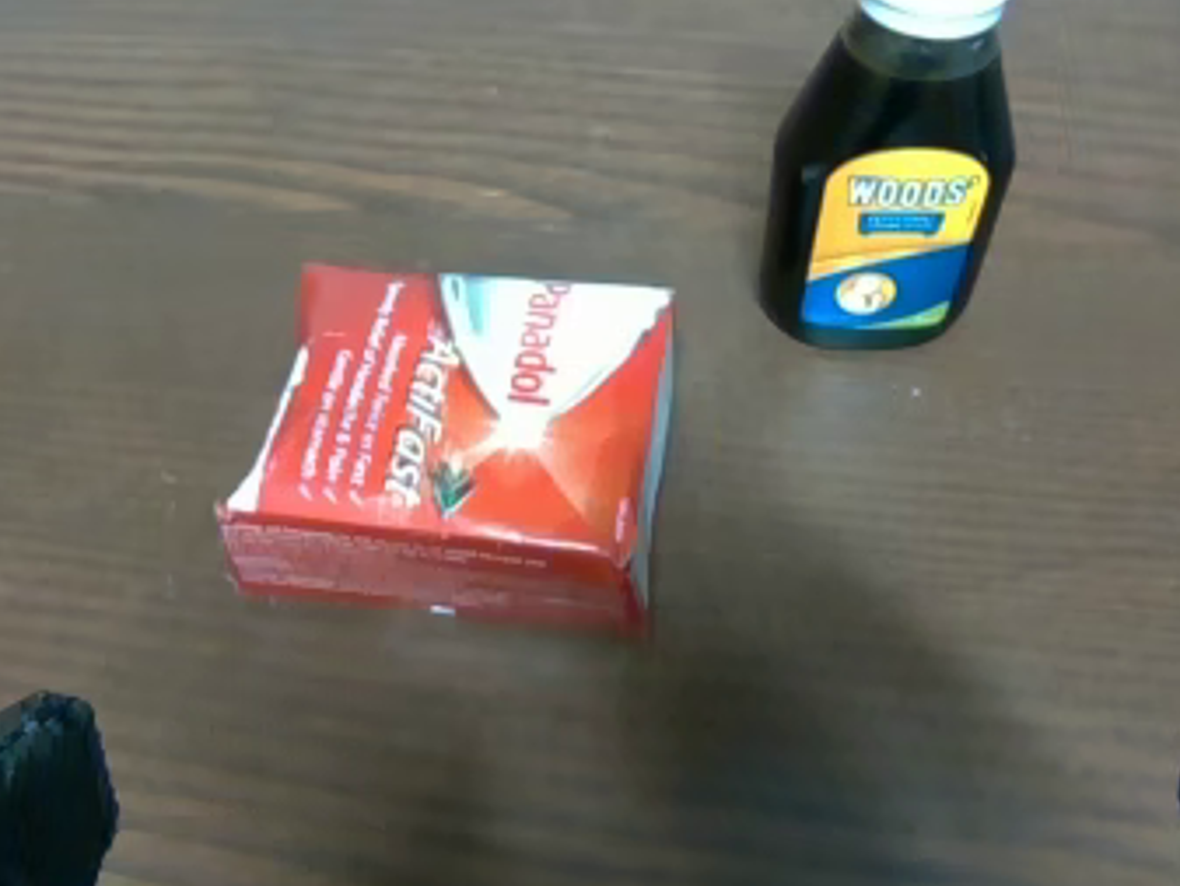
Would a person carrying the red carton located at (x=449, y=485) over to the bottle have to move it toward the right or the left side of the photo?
right
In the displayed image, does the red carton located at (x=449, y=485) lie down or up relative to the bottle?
down
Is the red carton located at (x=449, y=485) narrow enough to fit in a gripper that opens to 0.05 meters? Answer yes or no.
No.
